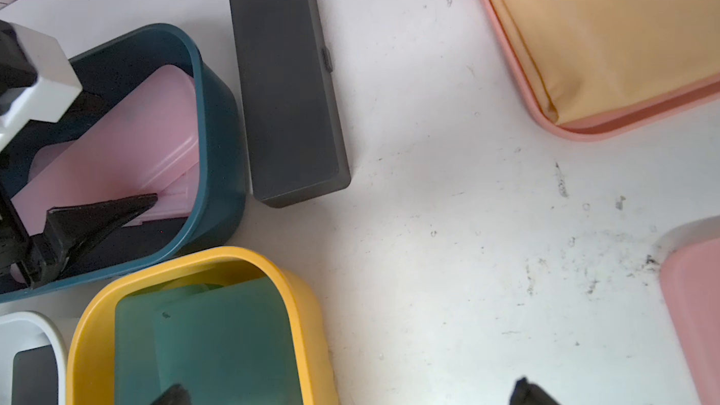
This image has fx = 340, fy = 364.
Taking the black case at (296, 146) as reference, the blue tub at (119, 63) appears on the left side in the photo.
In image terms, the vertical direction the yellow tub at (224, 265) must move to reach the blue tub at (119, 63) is up.
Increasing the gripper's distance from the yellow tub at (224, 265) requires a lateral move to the right.
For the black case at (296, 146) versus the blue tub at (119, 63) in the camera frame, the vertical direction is down.
